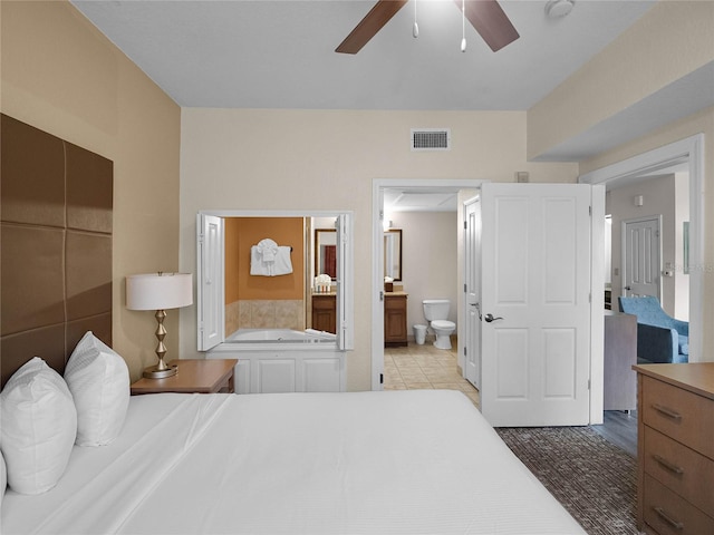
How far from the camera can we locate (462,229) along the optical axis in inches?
183

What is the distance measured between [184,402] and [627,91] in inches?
118

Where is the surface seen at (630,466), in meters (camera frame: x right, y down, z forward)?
(1.85, 1.35, 2.61)

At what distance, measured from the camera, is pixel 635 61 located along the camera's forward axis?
7.16ft

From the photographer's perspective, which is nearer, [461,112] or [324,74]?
[324,74]

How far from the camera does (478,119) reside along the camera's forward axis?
343 cm

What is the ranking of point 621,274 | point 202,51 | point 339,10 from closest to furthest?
point 339,10 → point 202,51 → point 621,274

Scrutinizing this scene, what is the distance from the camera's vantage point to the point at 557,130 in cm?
297

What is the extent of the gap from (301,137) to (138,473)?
2.77 metres

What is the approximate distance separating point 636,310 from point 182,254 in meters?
4.95

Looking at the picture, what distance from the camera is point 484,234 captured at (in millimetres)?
3219

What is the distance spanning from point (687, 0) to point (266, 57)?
2.28 metres

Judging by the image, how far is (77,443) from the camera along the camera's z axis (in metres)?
1.52

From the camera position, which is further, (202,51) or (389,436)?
(202,51)

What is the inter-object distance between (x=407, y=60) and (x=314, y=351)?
2.35 metres

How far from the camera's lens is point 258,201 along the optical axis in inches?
132

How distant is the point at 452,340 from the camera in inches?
264

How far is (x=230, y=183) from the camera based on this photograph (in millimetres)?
3342

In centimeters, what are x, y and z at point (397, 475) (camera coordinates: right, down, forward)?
(14, 71, 132)

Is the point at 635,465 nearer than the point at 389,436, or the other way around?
the point at 389,436

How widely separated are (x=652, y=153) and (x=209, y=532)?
3258 millimetres

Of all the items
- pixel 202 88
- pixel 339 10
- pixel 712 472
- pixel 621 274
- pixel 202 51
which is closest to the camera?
pixel 712 472

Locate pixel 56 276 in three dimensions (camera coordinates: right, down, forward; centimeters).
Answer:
(-139, 4, 178)
